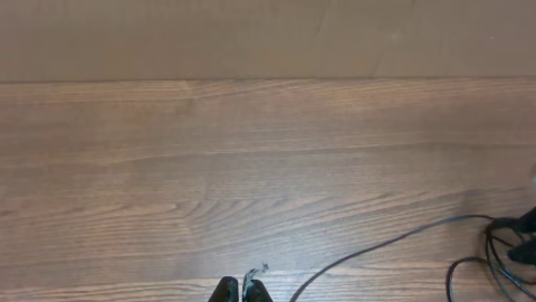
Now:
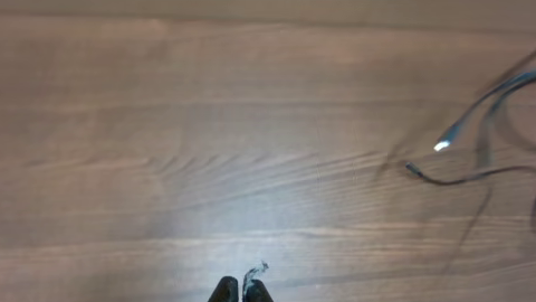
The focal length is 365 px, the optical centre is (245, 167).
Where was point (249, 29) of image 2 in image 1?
[267, 85]
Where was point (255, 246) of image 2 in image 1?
[276, 286]
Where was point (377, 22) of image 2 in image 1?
[386, 74]
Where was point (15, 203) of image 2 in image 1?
[58, 246]
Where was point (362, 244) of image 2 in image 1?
[381, 284]
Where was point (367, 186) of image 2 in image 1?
[384, 227]
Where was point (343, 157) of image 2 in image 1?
[358, 199]
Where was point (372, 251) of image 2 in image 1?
[391, 291]
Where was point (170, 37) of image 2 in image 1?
[196, 95]
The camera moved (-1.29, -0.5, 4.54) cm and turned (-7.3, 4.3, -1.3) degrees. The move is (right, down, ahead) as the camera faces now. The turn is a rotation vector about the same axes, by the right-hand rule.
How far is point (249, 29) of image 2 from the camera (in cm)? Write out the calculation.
Same point in image 1: (267, 85)
Lens distortion: small
Corrected for the turn = (267, 85) rotated by (7.3, -4.3, 1.3) degrees = (242, 35)
Shift in x = 242 - 249 = -7 px, too small to triangulate
Estimated depth ≈ 64.8 cm
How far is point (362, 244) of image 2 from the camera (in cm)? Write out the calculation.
Same point in image 1: (381, 284)
Lens distortion: small
Corrected for the turn = (381, 284) rotated by (7.3, -4.3, 1.3) degrees = (345, 235)
Shift in x = 345 - 362 = -17 px
Pixels from centre = 345 - 245 = 100 px
Depth = (focal length × move right - pixels from centre × move ahead) / shift = (365 × (-1.29) - 100 × 4.54) / (-17) = (-470.85 - 454) / (-17) = -924.85 / (-17) = 54.4 cm
